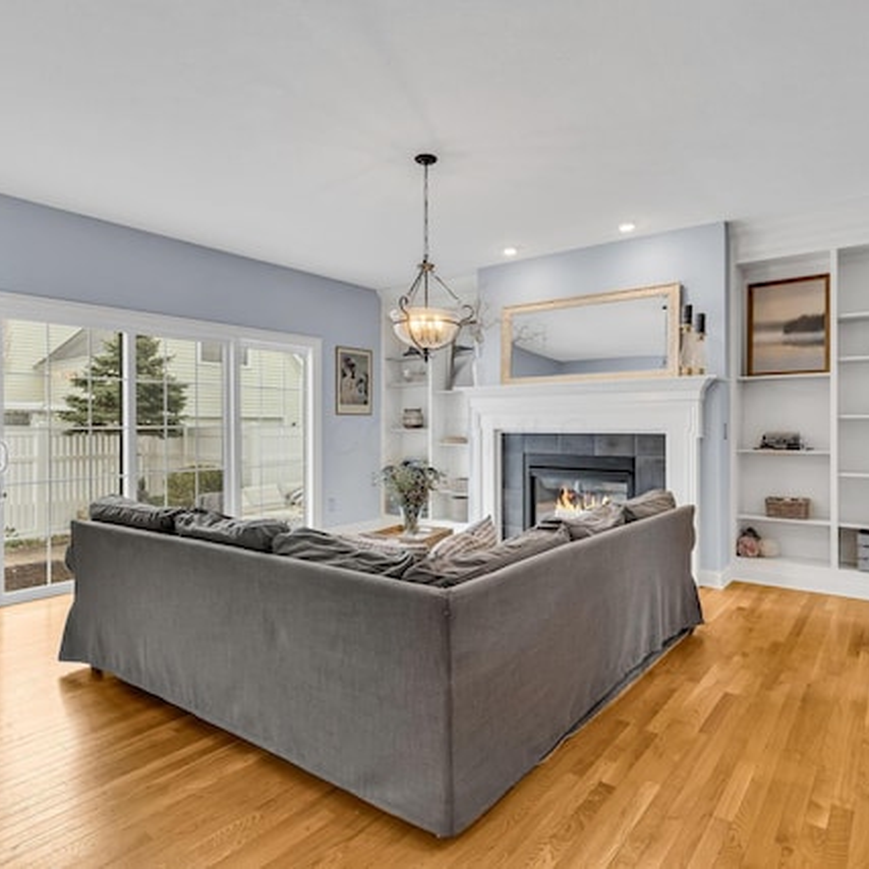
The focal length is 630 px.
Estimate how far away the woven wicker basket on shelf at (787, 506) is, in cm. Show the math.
Edge pixels: (764, 507), (810, 508)
Physical size: about 34.4 cm
Size in pixels = sqrt((810 - 764)^2 + (508 - 507)^2) = 46 px
Distance = focal length * physical size / size in pixels = 630 * 34.4 / 46 = 471.1 cm
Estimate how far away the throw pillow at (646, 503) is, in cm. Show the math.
Edge pixels: (623, 511), (674, 496)
Physical size: about 28.1 cm
Size in pixels = sqrt((674 - 623)^2 + (511 - 496)^2) = 53 px
Distance = focal length * physical size / size in pixels = 630 * 28.1 / 53 = 334.0 cm
